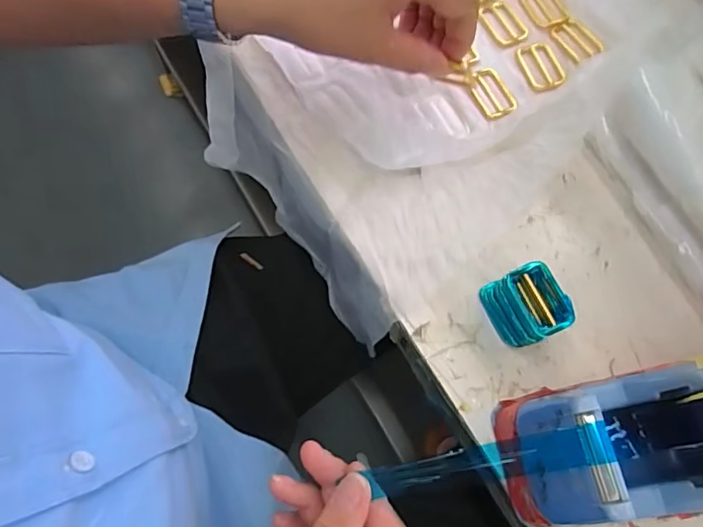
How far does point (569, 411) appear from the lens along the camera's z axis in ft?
0.826

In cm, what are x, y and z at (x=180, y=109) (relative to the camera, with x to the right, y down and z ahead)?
(-43.7, -39.4, 135.1)

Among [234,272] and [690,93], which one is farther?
[234,272]

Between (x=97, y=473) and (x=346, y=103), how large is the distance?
0.298 m

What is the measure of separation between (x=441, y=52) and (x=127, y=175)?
3.792 feet

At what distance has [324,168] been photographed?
39.9cm

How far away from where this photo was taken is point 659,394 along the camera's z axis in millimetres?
281

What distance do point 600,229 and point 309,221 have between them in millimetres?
217

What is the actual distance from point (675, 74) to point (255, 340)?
1.219ft

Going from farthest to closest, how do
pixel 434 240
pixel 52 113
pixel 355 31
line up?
pixel 52 113, pixel 434 240, pixel 355 31

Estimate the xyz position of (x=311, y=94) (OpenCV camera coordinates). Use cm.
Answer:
(-3.1, -12.9, 40.4)

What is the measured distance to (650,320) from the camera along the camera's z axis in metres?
0.364

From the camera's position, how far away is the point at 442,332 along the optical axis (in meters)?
0.354

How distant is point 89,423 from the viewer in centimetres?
25.9

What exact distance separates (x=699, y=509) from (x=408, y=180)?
0.259 metres

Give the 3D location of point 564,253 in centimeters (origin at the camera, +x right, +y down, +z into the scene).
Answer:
(15.3, -0.8, 38.1)

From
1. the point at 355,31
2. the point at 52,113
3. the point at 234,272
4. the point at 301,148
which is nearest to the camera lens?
the point at 355,31

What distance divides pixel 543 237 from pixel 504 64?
160 mm

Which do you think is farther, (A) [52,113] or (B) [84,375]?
(A) [52,113]

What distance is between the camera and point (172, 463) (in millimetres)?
291

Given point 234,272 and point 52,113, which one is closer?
point 234,272

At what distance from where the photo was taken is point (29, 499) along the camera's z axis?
21.7 centimetres

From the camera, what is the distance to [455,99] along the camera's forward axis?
1.372 ft
